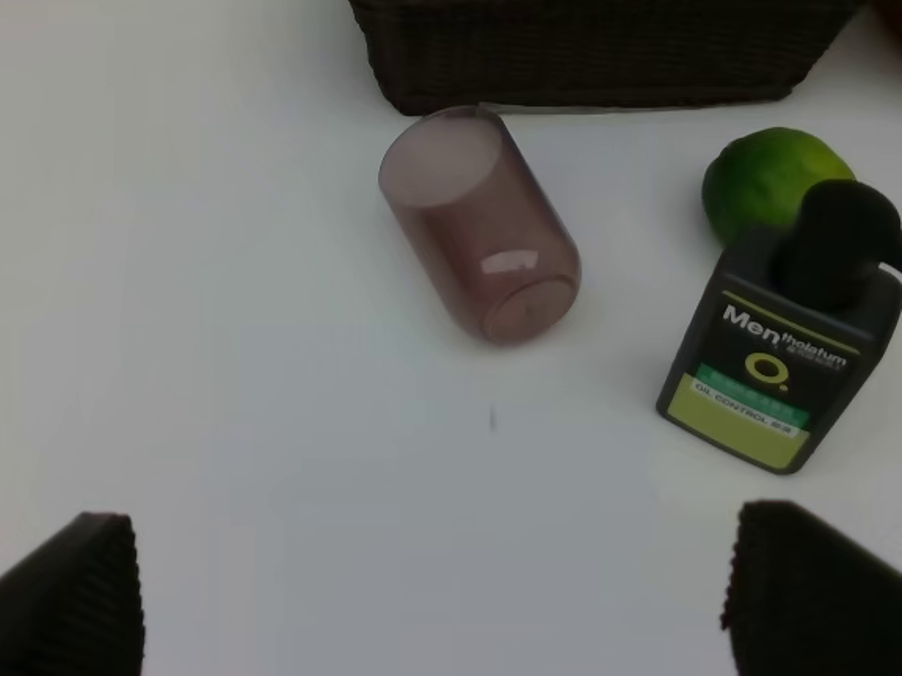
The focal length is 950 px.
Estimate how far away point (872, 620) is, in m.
0.090
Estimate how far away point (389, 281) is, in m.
0.465
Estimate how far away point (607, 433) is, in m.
0.417
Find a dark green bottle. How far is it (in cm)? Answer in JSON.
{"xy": [786, 345], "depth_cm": 34.0}
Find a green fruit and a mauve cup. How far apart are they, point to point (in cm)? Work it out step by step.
Green fruit: pixel (769, 182), depth: about 44.0 cm
Mauve cup: pixel (480, 245), depth: about 40.5 cm
Gap in the image plane: about 13.8 cm
Depth gap = 44.0 - 40.5 = 3.5 cm
Total distance = sqrt(gap in the image plane^2 + depth gap^2) = sqrt(13.8^2 + 3.5^2) = 14.2 cm
